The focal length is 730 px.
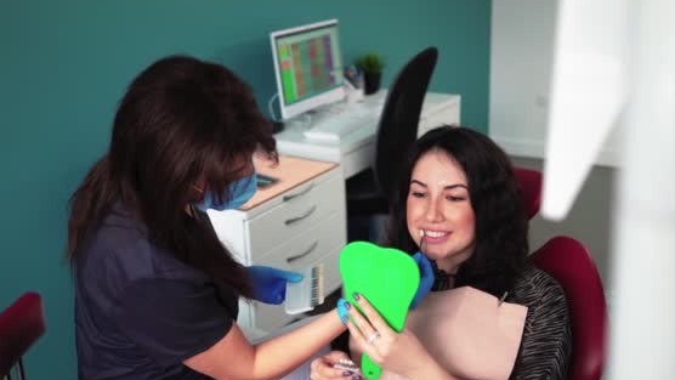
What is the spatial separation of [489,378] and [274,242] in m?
1.39

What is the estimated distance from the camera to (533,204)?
1947 millimetres

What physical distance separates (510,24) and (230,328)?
13.0 feet

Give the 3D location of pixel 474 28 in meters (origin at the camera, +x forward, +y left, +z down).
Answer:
(4.74, -0.88, -1.04)

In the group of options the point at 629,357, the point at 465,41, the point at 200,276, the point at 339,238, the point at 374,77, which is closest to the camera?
the point at 629,357

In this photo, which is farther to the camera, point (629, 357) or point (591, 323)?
point (591, 323)

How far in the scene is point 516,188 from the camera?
4.78 ft

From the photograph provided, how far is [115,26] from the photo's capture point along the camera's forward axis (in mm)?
2484

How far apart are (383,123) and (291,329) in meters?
1.19

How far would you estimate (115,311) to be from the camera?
128 cm

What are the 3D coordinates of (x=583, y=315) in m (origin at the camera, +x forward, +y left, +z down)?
(1.37, -0.46, 0.23)

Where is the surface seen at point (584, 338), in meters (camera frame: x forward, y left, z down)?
(1.35, -0.46, 0.27)

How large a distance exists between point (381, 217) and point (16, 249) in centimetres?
149

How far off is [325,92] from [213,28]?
65cm

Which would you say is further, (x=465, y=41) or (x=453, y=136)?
(x=465, y=41)

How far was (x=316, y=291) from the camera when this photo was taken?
1.54 m

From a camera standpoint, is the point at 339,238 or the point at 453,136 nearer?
the point at 453,136

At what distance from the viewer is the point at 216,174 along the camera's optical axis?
4.04ft

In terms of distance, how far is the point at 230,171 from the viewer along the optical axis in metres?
1.24

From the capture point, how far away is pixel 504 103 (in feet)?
16.4

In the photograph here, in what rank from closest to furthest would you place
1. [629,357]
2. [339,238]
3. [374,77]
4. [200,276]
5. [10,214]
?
[629,357] < [200,276] < [10,214] < [339,238] < [374,77]

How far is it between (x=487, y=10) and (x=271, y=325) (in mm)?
3025

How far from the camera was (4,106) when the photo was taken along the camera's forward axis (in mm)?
2142
